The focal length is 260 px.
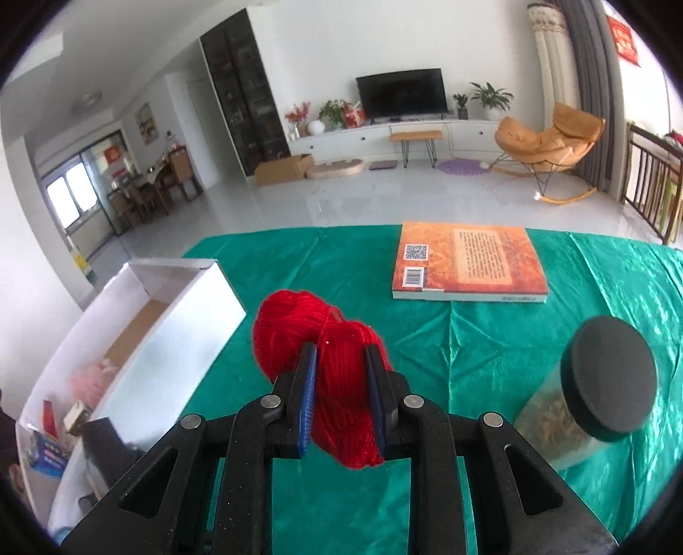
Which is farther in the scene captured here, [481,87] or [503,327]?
[481,87]

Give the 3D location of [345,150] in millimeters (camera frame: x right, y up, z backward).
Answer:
(81, 1419, -2577)

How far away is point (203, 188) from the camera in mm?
3795

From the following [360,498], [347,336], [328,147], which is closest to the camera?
[347,336]

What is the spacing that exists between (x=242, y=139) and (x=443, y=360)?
11.753ft

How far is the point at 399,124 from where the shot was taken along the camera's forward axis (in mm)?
2204

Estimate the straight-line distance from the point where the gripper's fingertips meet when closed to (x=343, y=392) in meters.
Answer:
0.034

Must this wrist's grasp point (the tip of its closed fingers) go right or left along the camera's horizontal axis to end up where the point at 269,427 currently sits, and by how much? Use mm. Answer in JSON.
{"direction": "left", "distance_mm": 21}

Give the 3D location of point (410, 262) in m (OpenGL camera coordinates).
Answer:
(0.094, 0.027, -0.333)

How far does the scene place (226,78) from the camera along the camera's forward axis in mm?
2325

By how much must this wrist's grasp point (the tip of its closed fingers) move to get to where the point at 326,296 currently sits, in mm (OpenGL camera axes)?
(-16, 18, -227)

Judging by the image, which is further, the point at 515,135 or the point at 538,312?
the point at 515,135

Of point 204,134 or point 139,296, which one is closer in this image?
point 139,296

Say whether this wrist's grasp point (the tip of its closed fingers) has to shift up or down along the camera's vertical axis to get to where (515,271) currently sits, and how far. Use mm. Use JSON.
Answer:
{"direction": "up", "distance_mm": 51}

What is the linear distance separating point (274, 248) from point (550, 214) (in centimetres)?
169.6

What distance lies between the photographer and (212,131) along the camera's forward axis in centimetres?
362.6

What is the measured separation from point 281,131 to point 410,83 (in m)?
1.567

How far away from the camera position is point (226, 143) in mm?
3863

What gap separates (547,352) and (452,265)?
16.1 cm

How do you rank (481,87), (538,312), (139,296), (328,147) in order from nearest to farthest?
(538,312), (139,296), (481,87), (328,147)

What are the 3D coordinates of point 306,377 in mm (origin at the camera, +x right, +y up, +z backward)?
(-10, -31, -81)

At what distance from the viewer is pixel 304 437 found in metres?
0.064

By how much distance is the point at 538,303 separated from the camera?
25.3 cm

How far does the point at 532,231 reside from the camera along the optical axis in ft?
1.164

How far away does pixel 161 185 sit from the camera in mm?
3315

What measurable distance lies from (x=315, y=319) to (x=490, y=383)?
0.195 meters

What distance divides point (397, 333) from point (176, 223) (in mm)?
3509
